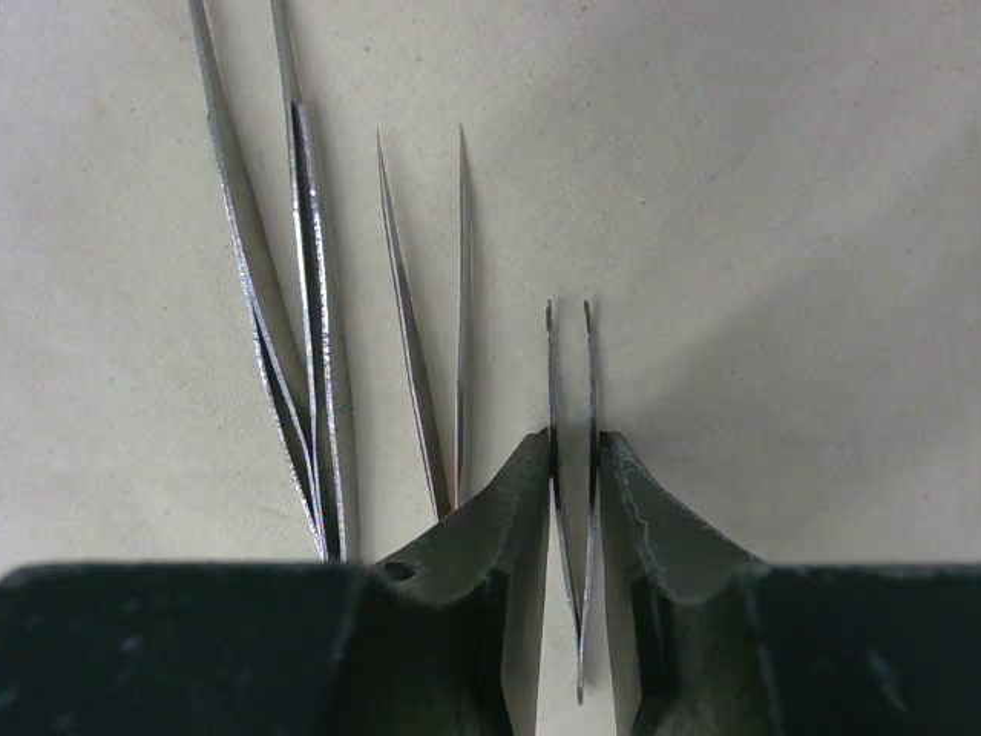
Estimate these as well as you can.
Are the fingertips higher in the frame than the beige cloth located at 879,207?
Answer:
No.
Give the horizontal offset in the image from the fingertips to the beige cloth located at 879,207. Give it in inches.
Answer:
Right 2.4 inches.
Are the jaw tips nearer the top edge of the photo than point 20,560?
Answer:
Yes.
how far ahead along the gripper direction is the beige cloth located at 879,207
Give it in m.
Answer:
0.027 meters.
